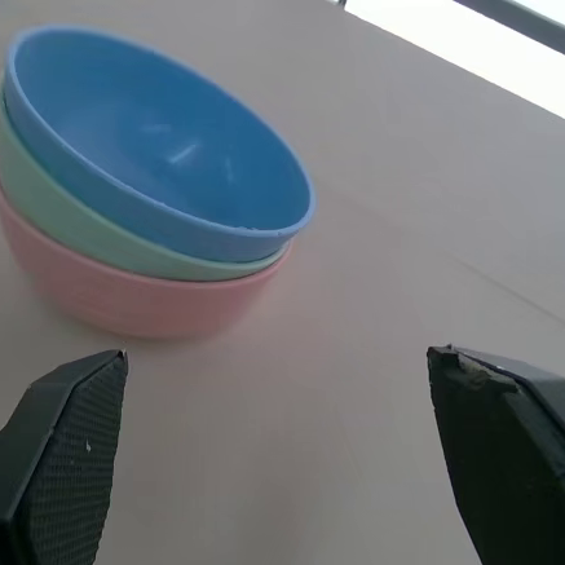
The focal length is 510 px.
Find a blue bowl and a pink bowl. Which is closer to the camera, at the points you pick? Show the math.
Blue bowl: pixel (146, 141), depth ≈ 26.8 cm
Pink bowl: pixel (117, 300), depth ≈ 20.1 cm
Comparison: 20.1 < 26.8
Closer: pink bowl
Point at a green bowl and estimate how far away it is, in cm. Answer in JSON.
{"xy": [34, 193], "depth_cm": 18.3}
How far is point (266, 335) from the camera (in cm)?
27.4
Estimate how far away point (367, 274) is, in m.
0.33
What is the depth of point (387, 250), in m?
0.36
